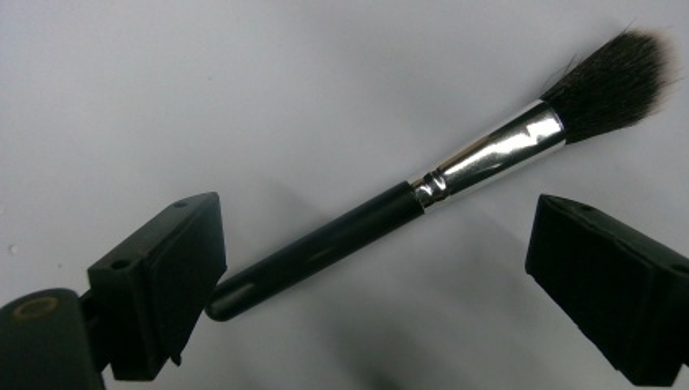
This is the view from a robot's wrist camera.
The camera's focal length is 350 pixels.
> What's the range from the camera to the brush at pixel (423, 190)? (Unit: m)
0.103m.
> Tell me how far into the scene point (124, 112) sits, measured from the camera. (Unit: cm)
11.8cm.
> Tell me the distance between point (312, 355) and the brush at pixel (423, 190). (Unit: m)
0.065m.
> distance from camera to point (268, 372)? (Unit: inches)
4.6in.
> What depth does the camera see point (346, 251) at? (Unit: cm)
10.7cm.
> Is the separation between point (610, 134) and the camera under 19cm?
Yep.
